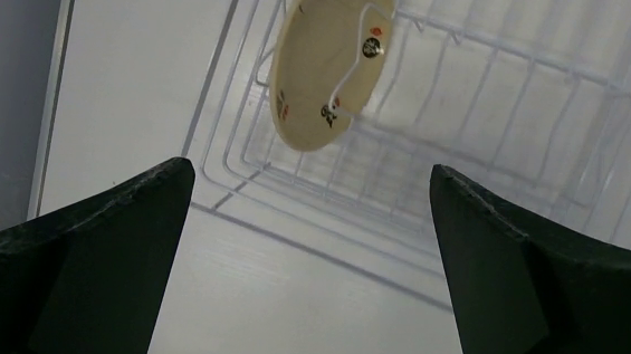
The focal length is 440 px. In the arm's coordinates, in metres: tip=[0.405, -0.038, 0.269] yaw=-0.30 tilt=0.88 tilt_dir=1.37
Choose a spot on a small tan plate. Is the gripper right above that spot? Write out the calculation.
Small tan plate: pixel (315, 51)
Where the gripper would land: (353, 141)
Offset right in the picture ≈ -0.023 m
Offset up in the picture ≈ 0.068 m
Picture right, in the arm's axes = (cos(yaw), sin(yaw)) = (cos(-0.30), sin(-0.30)) = (0.955, -0.296)
Picture up, in the arm's axes = (-sin(yaw), cos(yaw)) = (0.296, 0.955)
Move = offset right * picture right + offset up * picture up = -0.023 * (0.955, -0.296) + 0.068 * (0.296, 0.955) = (-0.002, 0.072) m
New position = tip + move = (0.405, -0.038) + (-0.002, 0.072) = (0.403, 0.034) m
Length of the move = sqrt((-0.002)^2 + 0.072^2) = 0.072 m
Lined up (within 0.02 m)? 0.072 >= 0.02, so no
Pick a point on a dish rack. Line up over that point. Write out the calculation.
Dish rack: pixel (533, 74)
Where the gripper would land: (353, 141)
Offset right in the picture ≈ 0.153 m
Offset up in the picture ≈ 0.060 m
Picture right, in the arm's axes = (cos(yaw), sin(yaw)) = (cos(-0.30), sin(-0.30)) = (0.955, -0.296)
Picture up, in the arm's axes = (-sin(yaw), cos(yaw)) = (0.296, 0.955)
Move = offset right * picture right + offset up * picture up = 0.153 * (0.955, -0.296) + 0.060 * (0.296, 0.955) = (0.164, 0.012) m
New position = tip + move = (0.405, -0.038) + (0.164, 0.012) = (0.569, -0.026) m
Length of the move = sqrt(0.164^2 + 0.012^2) = 0.164 m
Lined up to begin with (within 0.02 m)? 0.164 >= 0.02, so no
